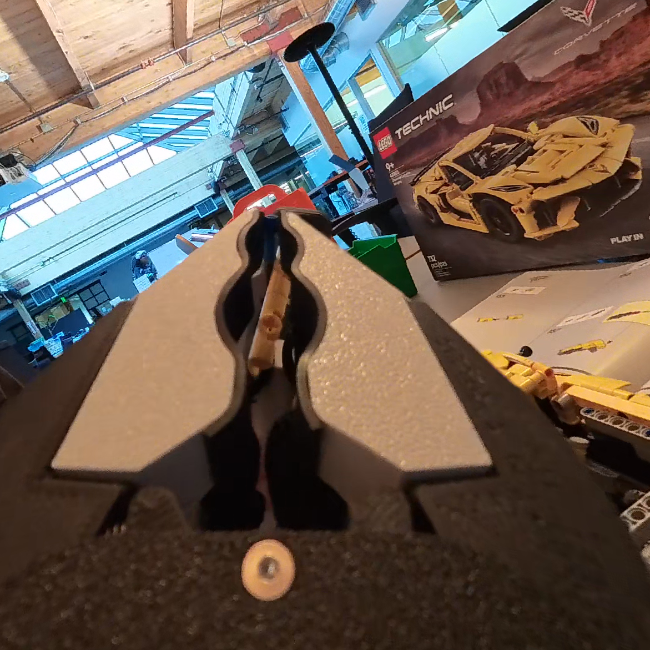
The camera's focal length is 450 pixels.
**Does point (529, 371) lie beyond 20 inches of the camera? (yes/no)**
No

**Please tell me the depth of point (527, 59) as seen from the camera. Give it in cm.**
44.7

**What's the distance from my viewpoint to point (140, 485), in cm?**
6.4

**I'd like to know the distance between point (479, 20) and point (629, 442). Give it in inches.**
218.0

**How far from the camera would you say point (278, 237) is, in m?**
0.130

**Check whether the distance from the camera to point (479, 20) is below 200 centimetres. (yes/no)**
No

